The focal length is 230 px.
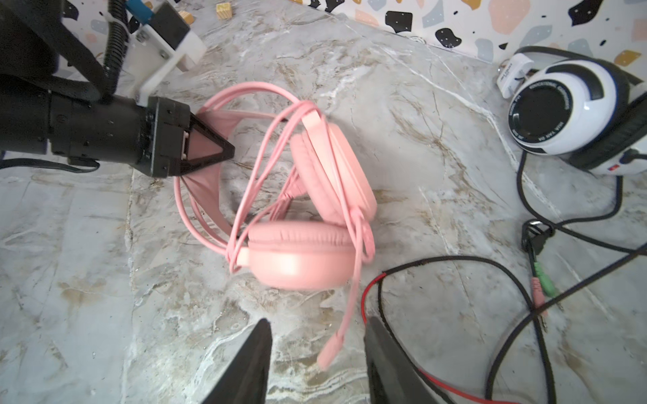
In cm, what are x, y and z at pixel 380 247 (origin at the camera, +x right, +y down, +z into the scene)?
(7.2, 5.2, 26.5)

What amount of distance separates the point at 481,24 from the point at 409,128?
241 millimetres

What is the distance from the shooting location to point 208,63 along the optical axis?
0.427 m

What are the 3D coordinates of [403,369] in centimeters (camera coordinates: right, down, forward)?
(2.5, 4.6, 6.6)

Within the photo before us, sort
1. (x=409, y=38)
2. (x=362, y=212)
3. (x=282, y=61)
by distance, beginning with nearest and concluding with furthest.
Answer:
(x=362, y=212), (x=282, y=61), (x=409, y=38)

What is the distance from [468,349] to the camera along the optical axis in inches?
8.63

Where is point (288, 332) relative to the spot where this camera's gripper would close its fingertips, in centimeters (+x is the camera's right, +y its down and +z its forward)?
(-3.0, 7.7, 13.8)

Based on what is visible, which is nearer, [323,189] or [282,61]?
[323,189]

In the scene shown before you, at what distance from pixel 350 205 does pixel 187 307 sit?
207mm

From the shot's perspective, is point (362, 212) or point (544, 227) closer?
point (362, 212)

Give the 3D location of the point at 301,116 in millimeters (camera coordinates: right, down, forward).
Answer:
(-16, -71, 207)

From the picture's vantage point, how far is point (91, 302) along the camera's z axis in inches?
10.01

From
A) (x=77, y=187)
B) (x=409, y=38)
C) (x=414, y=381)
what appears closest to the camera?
(x=414, y=381)

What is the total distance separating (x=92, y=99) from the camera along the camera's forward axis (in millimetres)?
177

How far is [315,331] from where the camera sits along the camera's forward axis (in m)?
0.232

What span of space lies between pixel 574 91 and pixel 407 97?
0.607 ft

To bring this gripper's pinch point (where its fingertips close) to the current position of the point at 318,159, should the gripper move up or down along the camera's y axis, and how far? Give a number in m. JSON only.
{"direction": "up", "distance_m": 0.084}

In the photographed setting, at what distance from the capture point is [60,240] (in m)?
0.288

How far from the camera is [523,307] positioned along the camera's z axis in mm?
233

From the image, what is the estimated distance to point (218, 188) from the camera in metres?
0.310

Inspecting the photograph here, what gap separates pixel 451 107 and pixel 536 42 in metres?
0.183

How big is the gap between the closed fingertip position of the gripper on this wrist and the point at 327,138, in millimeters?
145

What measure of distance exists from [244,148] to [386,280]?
0.839 feet

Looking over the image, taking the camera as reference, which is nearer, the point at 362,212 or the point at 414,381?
the point at 414,381

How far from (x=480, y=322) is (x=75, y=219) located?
49.8 centimetres

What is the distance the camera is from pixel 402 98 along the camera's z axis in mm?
366

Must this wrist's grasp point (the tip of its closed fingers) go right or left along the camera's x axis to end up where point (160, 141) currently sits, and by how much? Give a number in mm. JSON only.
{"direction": "left", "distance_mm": 140}
